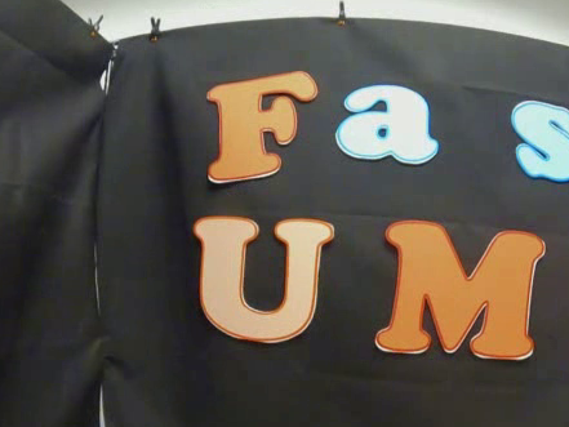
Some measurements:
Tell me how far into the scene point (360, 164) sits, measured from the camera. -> 93.1 centimeters
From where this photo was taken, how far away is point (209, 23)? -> 114.4 centimeters
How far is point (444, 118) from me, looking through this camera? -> 92.4 centimeters
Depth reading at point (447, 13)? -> 104.3 centimeters
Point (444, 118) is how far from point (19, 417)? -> 122.4 centimeters
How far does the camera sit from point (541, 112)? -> 88.4 centimeters
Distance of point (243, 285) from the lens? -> 92.1 centimeters
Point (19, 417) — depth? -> 63.0 centimeters
